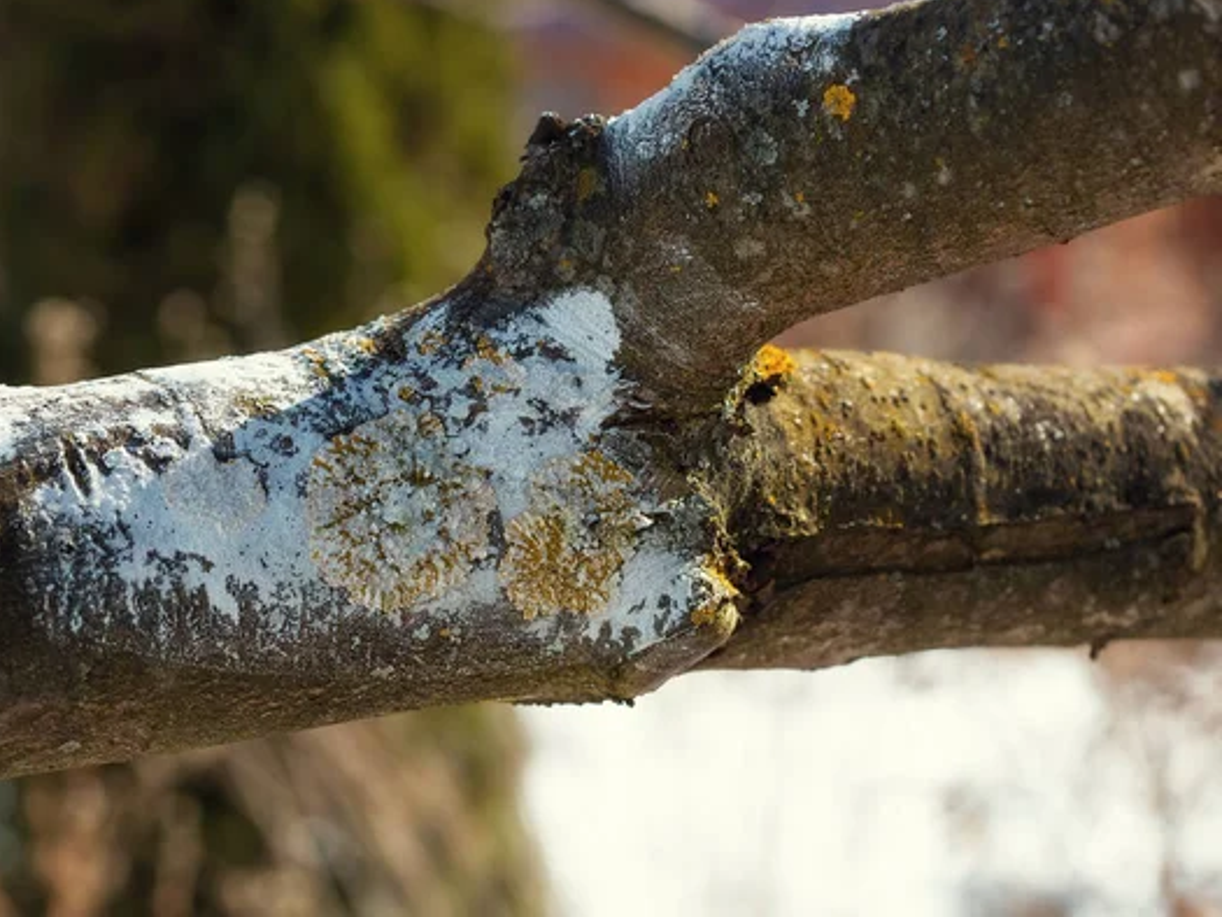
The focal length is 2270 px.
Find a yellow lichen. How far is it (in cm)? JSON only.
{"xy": [571, 536], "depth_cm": 32.4}
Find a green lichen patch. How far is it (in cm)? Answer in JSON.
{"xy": [396, 513], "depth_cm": 31.8}
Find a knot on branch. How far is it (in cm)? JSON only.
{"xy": [550, 208], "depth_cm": 33.2}
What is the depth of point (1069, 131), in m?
0.289
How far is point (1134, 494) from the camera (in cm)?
38.1
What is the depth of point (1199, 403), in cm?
39.8
